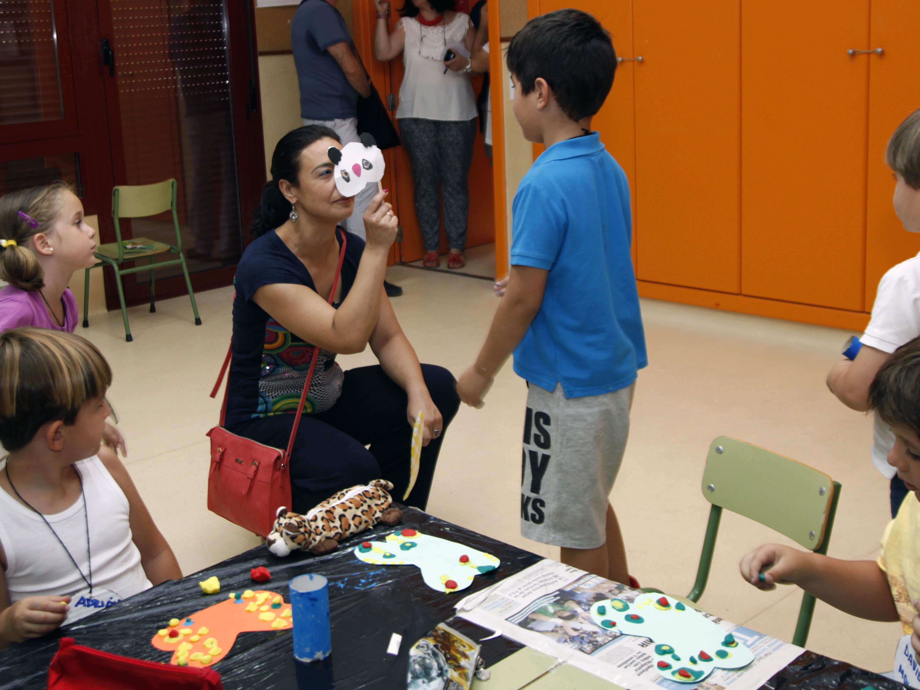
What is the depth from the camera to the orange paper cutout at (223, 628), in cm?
149.2
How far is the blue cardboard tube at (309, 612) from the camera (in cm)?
137.7
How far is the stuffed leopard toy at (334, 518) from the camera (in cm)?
171.7
